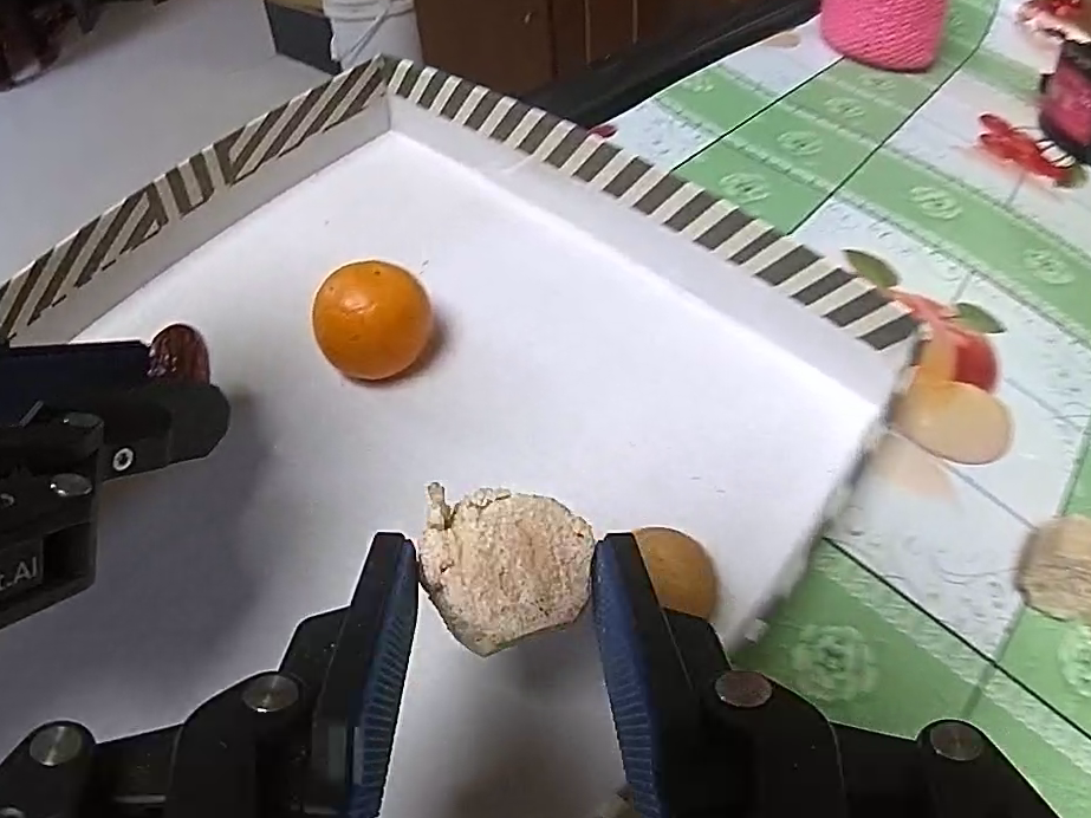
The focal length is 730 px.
If this image were rotated a full 360 degrees, on which side of the orange at pixel x=371, y=315 would the tan round fruit at pixel x=680, y=570 be, left or right? Return JSON.

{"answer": "right"}

Should a gripper that must stay clear of the orange at pixel x=371, y=315 avoid moving right from the tan round fruit at pixel x=680, y=570, as seen by the camera? Return JSON.

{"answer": "no"}

